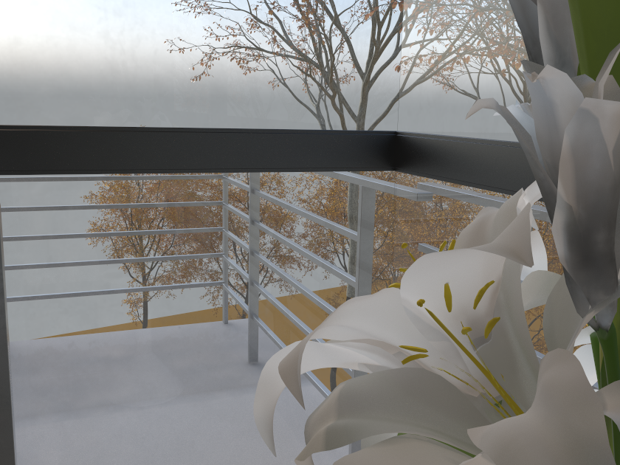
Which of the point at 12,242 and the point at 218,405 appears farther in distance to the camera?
the point at 218,405

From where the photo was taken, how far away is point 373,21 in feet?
70.0

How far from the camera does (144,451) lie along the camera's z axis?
233 inches

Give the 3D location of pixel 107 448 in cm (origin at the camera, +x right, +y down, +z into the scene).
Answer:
(-177, 188, 575)

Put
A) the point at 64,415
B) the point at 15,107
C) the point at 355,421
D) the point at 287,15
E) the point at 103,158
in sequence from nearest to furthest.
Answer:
the point at 355,421
the point at 103,158
the point at 15,107
the point at 287,15
the point at 64,415

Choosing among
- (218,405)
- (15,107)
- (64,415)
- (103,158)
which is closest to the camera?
(103,158)

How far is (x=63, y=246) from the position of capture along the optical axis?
11.3 ft

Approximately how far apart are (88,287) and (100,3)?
4.96 feet

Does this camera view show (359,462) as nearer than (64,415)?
Yes

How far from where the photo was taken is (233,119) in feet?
13.0

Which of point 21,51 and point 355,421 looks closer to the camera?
point 355,421

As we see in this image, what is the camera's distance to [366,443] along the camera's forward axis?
0.39 m

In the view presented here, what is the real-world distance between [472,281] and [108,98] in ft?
11.8

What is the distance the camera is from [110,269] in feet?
12.0

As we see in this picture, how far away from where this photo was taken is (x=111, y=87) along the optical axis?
3.58m

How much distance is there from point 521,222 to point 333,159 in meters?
1.23

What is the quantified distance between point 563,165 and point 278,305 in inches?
271

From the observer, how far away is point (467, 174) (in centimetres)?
127

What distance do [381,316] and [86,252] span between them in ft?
11.3

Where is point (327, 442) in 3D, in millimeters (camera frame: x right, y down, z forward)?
(8, 99, 309)

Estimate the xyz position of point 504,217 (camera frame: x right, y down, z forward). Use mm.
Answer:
(98, -8, 327)

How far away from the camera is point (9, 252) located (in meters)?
3.37

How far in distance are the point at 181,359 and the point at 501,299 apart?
6709 millimetres
